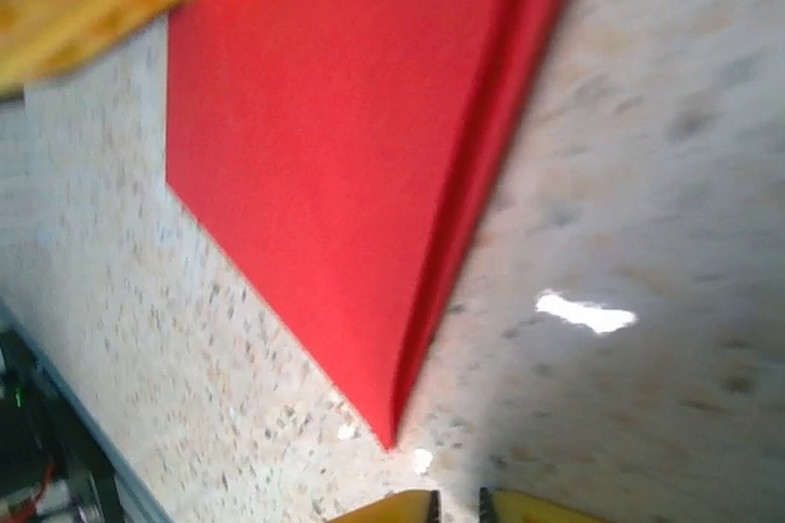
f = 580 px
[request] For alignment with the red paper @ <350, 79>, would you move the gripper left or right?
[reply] left
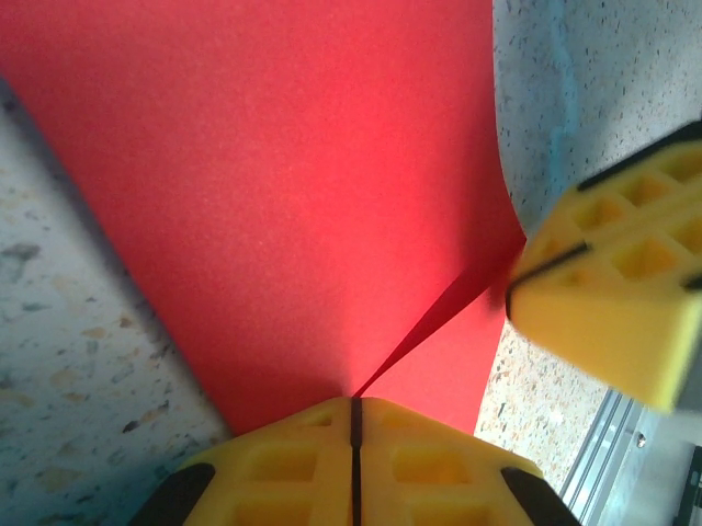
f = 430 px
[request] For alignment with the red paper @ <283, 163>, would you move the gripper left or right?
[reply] left
